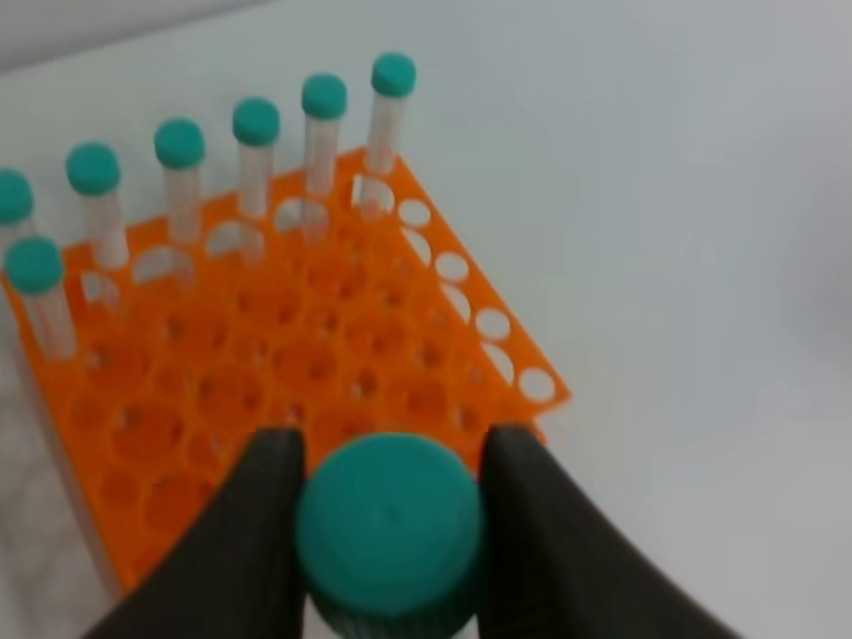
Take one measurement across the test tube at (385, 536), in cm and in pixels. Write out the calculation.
Physical size ≈ 2.0 cm
Edge pixels: (293, 536), (484, 536)
Apparent size = 484 - 293 = 191 px
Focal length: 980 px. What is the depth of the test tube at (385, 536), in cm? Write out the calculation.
Depth = focal length · physical size / apparent size = 980 · 2.0 / 191 = 10.3 cm
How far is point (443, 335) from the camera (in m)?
0.458
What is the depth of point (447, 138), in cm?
58.6
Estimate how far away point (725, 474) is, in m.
0.474
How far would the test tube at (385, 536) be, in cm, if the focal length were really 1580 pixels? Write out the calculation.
Depth = focal length · physical size / apparent size = 1580 · 2.0 / 191 = 16.5 cm
